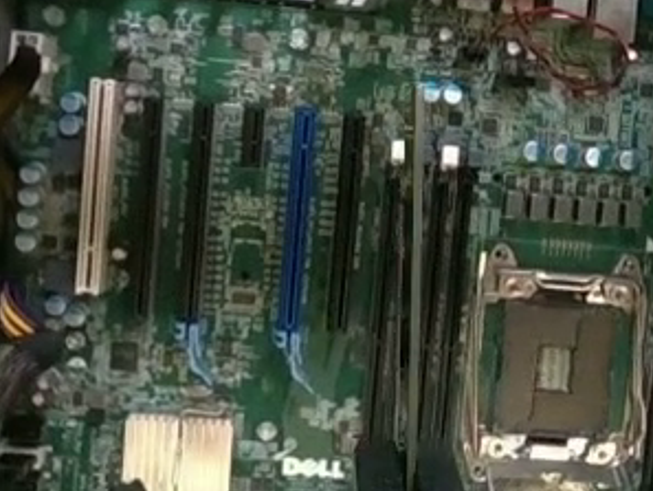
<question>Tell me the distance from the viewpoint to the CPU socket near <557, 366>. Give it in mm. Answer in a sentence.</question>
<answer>The CPU socket near <557, 366> is at a depth of 378 mm.</answer>
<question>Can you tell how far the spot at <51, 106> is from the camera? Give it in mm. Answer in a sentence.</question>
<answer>The spot at <51, 106> appears at a camera distance of 354 mm.</answer>
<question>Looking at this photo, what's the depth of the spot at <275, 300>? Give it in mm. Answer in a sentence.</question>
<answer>From where the picture was taken, the spot at <275, 300> is about 368 mm away.</answer>
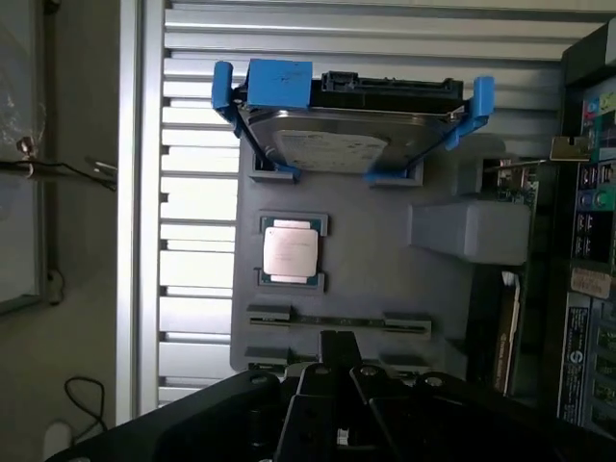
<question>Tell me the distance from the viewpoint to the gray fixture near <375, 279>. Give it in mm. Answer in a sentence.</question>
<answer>The gray fixture near <375, 279> is at a depth of 313 mm.</answer>
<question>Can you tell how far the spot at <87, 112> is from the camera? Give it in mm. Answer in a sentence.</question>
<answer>The spot at <87, 112> appears at a camera distance of 1150 mm.</answer>
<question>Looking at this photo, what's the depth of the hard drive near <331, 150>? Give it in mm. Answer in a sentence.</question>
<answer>From where the picture was taken, the hard drive near <331, 150> is about 224 mm away.</answer>
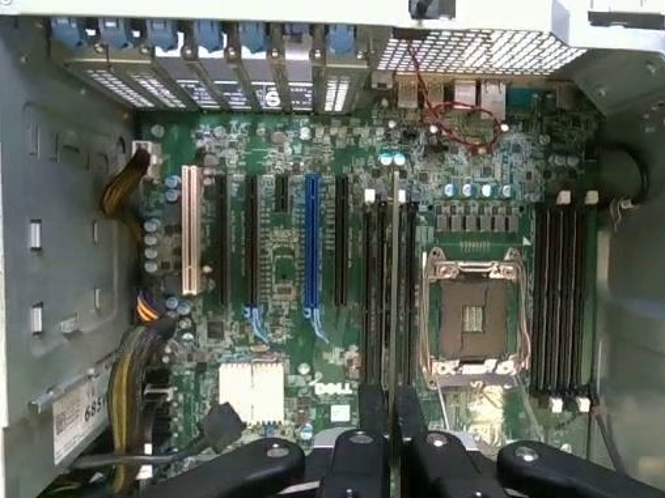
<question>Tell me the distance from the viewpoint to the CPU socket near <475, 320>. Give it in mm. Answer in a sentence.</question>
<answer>The CPU socket near <475, 320> is at a depth of 372 mm.</answer>
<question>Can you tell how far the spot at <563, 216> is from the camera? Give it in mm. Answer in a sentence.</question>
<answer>The spot at <563, 216> appears at a camera distance of 366 mm.</answer>
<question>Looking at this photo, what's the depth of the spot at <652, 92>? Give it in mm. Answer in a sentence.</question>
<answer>From where the picture was taken, the spot at <652, 92> is about 271 mm away.</answer>
